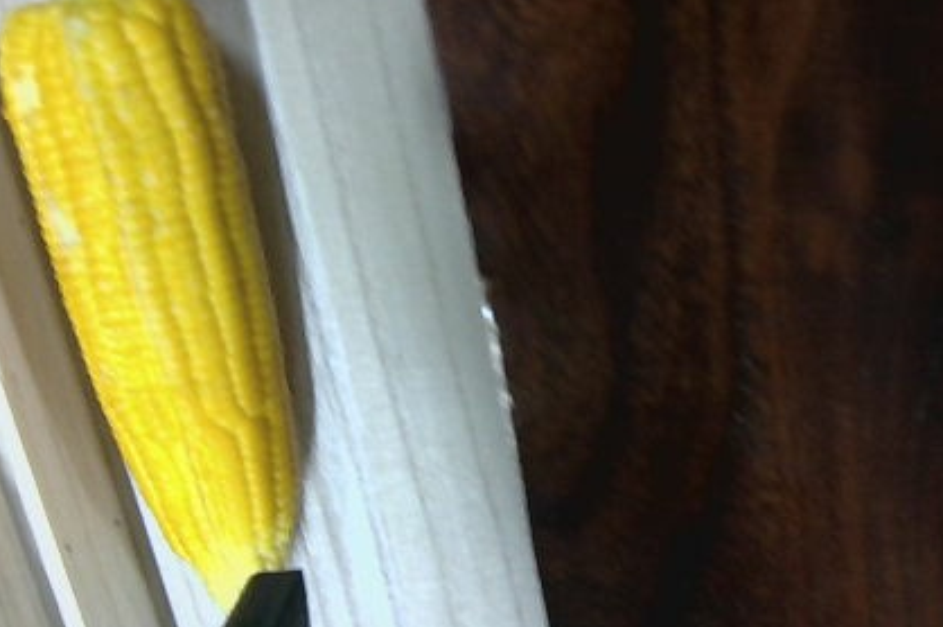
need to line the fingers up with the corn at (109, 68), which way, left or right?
Left.

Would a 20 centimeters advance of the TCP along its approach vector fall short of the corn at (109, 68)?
No.

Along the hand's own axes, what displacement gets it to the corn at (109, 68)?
Left by 11.2 centimeters / up by 8.1 centimeters / forward by 9.1 centimeters.

